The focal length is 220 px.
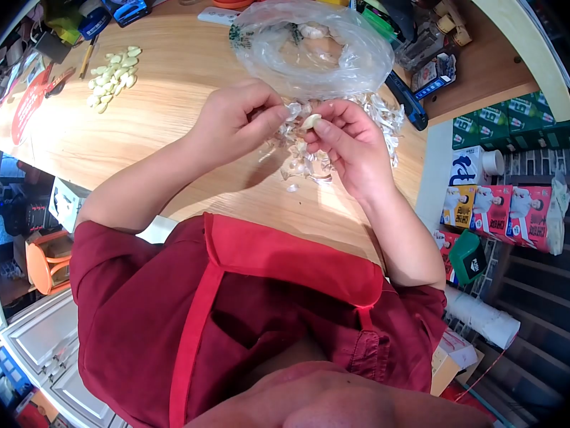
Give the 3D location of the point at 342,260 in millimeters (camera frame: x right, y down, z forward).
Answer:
(72, 57, 262)

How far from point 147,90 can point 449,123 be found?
1.688 meters

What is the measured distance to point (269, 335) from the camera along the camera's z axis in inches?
4.99

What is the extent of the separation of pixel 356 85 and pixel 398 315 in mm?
292

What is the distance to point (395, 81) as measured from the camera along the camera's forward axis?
0.939 ft

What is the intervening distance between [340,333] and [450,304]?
49.49 inches

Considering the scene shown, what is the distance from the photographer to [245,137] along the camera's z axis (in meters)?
0.192

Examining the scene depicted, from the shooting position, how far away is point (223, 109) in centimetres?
17.3

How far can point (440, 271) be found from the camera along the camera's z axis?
0.268 metres

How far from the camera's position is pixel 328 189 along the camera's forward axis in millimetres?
303

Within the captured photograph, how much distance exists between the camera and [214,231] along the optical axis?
22.2cm

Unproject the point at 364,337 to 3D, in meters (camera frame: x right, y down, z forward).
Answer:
(0.066, 0.102, 0.152)

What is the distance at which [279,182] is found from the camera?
297 mm

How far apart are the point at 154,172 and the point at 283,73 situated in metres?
0.219

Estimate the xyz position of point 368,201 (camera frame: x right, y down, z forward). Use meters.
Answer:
(0.098, -0.015, 0.244)

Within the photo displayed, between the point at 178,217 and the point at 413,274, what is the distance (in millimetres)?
345

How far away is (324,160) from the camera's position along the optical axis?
0.298m

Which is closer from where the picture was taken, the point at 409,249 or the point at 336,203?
the point at 409,249

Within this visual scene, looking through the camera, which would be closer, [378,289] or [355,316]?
[355,316]

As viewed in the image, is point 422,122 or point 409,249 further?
point 422,122

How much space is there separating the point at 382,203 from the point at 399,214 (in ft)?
0.089

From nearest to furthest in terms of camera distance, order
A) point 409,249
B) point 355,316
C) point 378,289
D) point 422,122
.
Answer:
point 355,316
point 378,289
point 409,249
point 422,122

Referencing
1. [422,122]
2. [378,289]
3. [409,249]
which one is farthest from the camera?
[422,122]
